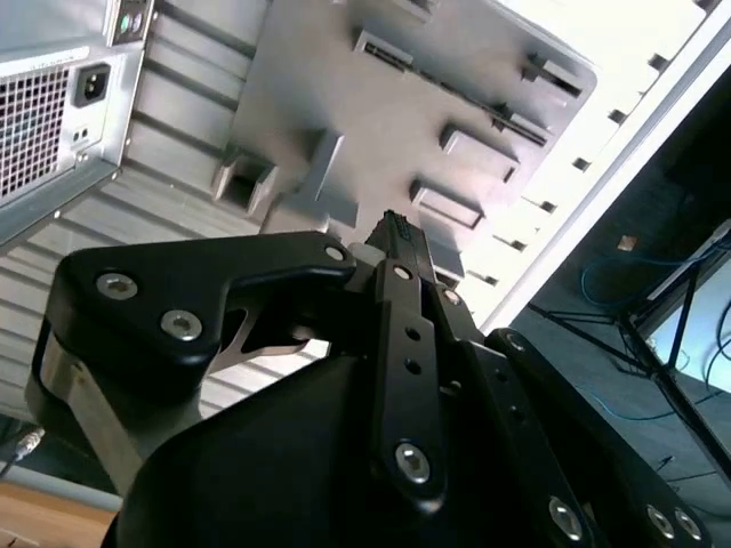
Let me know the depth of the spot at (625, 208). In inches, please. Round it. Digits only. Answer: 47
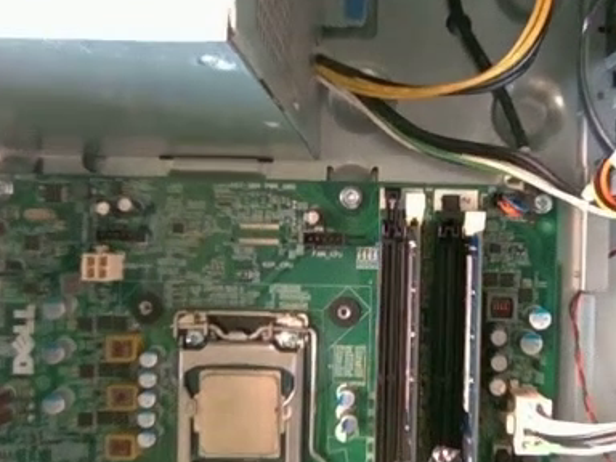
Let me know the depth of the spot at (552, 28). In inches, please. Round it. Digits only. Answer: 10
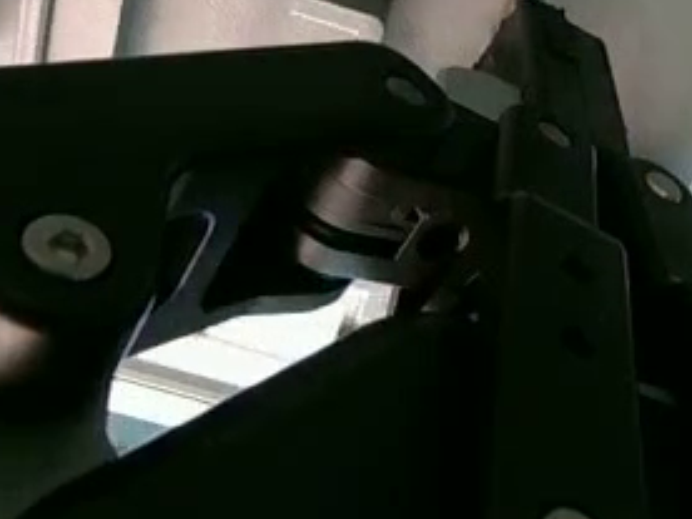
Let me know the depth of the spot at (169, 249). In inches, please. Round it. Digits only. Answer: 4
